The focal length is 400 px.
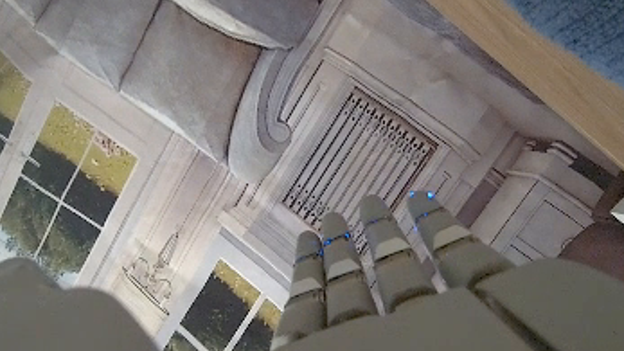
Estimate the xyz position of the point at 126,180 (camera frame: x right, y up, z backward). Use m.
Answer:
(-0.298, -0.009, -0.624)

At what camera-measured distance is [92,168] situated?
2.036 ft

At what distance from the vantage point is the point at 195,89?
24.03 inches

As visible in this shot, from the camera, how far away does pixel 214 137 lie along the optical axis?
610mm

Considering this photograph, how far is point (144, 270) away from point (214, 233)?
0.14m

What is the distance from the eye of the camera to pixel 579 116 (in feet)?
1.67

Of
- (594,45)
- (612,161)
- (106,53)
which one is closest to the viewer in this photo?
(594,45)

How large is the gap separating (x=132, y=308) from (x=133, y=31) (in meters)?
0.40

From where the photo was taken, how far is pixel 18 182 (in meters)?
0.62

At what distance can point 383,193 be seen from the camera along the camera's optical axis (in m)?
0.57

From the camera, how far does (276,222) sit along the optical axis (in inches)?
23.24

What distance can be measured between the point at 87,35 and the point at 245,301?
0.44 m

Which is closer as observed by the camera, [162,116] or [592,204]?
[592,204]

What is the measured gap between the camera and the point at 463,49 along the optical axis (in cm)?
56.6

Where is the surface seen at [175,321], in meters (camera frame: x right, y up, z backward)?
(-0.220, -0.215, -0.611)

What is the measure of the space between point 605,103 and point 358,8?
0.31 metres

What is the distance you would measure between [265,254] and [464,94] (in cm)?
34.7

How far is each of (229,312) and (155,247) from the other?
156 millimetres

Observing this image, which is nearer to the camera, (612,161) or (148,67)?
(612,161)

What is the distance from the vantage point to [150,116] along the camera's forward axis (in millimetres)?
615

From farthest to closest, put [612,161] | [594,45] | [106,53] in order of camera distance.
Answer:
[106,53], [612,161], [594,45]

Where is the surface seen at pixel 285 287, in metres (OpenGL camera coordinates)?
(-0.042, -0.154, -0.583)

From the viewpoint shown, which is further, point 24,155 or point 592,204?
point 24,155
